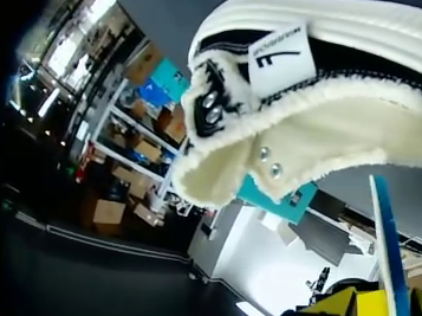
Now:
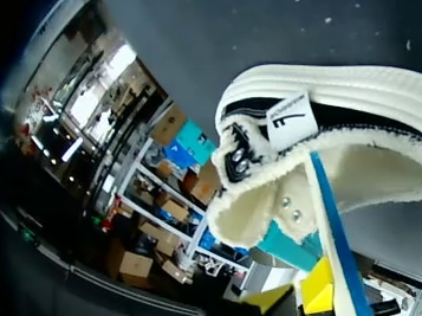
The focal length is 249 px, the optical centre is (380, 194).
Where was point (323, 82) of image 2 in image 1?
[328, 15]
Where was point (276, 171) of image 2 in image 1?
[257, 124]
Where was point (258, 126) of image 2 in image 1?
[237, 63]
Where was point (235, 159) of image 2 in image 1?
[206, 105]
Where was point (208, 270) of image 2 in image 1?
[179, 210]
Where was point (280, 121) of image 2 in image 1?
[266, 59]
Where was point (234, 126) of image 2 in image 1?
[209, 63]
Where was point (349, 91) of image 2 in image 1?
[362, 29]
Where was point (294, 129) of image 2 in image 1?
[284, 71]
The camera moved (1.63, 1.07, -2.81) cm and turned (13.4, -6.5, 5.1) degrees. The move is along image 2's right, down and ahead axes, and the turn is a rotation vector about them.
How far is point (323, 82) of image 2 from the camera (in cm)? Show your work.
In image 1: (328, 15)
Lens distortion: too large to triangulate
Depth by eye ≈ 14.9 cm
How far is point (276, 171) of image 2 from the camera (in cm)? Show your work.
In image 1: (257, 124)
Lens distortion: too large to triangulate
Depth by eye ≈ 13.5 cm
